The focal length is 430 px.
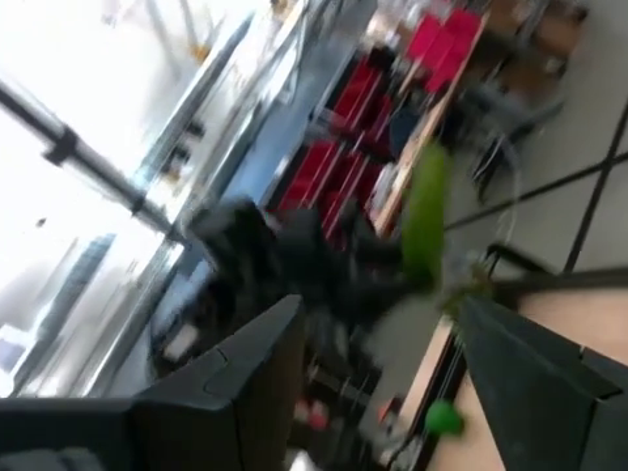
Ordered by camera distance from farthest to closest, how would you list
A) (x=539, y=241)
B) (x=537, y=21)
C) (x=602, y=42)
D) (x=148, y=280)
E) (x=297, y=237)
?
(x=148, y=280), (x=537, y=21), (x=602, y=42), (x=539, y=241), (x=297, y=237)

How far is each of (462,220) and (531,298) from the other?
9.920 ft

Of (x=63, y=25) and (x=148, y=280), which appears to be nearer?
(x=63, y=25)

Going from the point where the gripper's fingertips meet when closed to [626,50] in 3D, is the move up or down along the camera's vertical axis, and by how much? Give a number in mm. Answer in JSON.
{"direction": "up", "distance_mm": 1100}

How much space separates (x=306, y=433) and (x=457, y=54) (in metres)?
2.681

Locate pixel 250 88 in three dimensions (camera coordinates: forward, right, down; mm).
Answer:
(5118, -752, -1758)

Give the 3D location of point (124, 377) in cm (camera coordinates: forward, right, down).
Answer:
(495.9, -216.2, 163.1)

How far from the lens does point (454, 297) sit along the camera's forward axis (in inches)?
24.48

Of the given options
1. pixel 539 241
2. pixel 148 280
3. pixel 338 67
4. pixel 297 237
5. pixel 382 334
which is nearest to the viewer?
pixel 297 237

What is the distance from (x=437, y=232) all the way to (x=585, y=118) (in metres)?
2.658

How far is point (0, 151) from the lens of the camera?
2.682 metres

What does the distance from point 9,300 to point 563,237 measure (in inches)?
151.74

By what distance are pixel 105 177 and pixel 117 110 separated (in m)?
1.319

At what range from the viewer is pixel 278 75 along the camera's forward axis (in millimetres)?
5261

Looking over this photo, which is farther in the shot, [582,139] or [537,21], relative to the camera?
[537,21]

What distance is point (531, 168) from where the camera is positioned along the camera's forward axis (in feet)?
9.065

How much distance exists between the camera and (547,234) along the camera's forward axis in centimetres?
218.1

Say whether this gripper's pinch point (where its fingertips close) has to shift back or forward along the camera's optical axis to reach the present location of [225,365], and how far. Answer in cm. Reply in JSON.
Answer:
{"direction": "back", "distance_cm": 4.0}

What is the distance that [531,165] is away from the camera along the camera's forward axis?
2.785 meters

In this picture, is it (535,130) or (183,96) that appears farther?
(183,96)

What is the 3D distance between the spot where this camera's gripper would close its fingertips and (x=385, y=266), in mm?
307

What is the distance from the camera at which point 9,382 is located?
3429 mm

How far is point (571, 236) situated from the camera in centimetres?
197.5

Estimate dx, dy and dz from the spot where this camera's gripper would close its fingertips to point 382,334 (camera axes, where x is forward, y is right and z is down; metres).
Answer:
(3.789, 0.624, 0.900)

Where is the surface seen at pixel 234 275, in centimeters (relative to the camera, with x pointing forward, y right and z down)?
(41.0, -7.5, 3.8)

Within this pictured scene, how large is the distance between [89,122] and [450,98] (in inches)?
103.32

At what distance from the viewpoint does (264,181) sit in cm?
493.0
